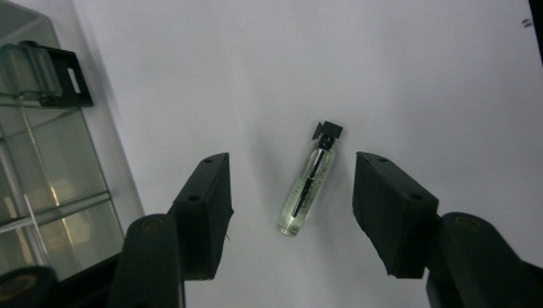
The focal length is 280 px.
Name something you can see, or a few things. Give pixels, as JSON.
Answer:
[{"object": "small clear glass vial", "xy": [309, 188]}]

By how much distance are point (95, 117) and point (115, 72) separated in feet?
0.085

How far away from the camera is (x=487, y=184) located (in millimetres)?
110

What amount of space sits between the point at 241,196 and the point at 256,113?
0.130ft

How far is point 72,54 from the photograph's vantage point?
13.2cm

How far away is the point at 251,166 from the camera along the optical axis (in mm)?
128

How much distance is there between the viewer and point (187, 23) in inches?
4.95

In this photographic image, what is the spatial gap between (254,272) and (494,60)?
135 mm

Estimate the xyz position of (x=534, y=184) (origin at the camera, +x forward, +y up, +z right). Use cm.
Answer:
(10.7, -1.2, 10.2)

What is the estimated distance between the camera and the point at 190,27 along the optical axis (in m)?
0.126

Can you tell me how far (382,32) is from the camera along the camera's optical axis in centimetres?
11.1

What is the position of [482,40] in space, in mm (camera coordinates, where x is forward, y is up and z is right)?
(105, 43, 80)

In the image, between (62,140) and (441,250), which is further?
(62,140)

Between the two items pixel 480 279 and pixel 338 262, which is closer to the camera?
pixel 480 279

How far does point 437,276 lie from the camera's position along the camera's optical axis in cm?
6.4

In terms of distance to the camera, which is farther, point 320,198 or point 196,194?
point 320,198

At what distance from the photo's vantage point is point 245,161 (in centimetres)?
12.9
